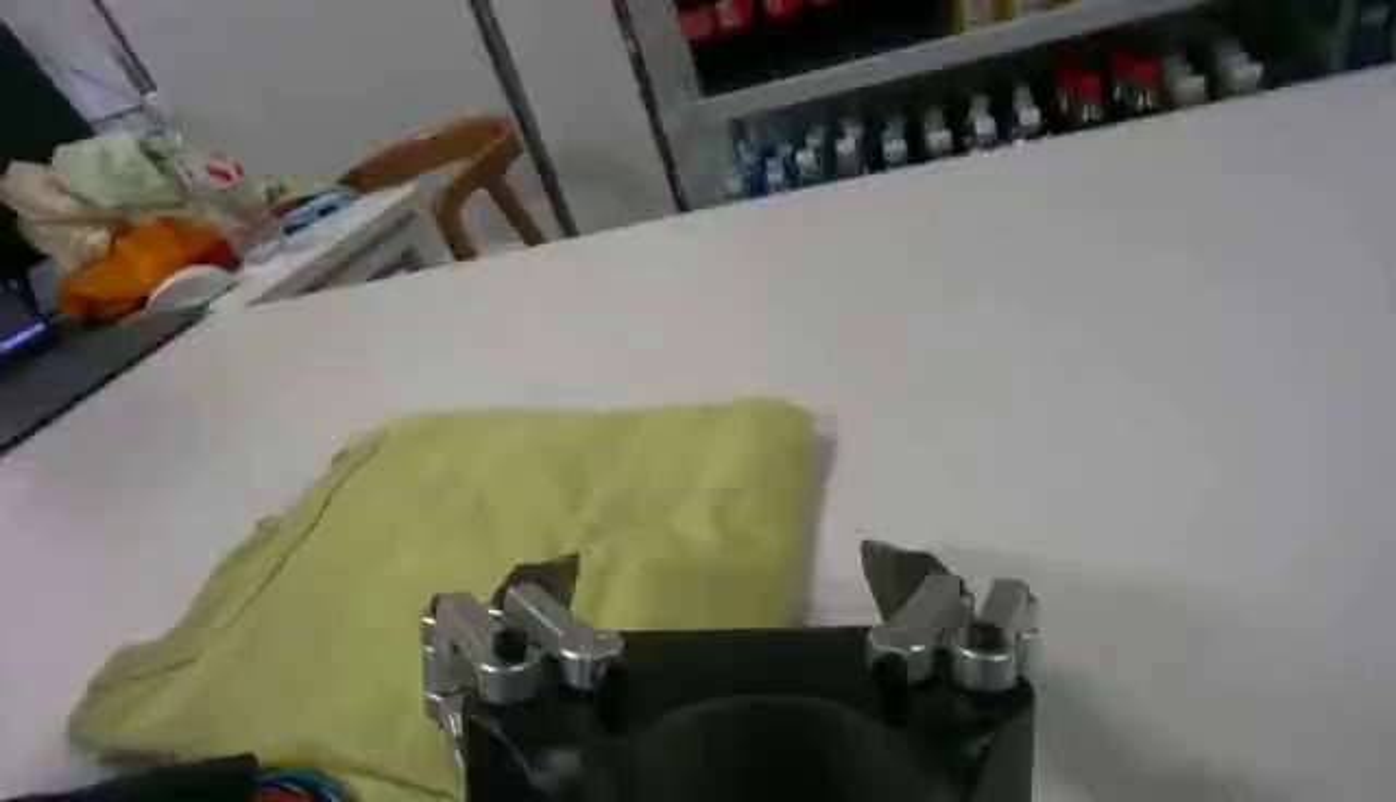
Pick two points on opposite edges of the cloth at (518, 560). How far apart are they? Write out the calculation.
Physical span ≈ 30.5 cm
Edges: (140, 753), (805, 414)
Apparent span = √((805 − 140)² + (753 − 414)²) = 746 px
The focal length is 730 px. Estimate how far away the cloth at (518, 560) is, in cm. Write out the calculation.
Depth = focal length × physical span / apparent span = 730 × 30.5 / 746 = 29.8 cm
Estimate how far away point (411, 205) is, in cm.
109.0
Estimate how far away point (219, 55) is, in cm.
212.6
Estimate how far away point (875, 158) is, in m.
1.289
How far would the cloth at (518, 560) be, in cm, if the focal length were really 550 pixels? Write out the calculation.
Depth = focal length × physical span / apparent span = 550 × 30.5 / 746 = 22.5 cm
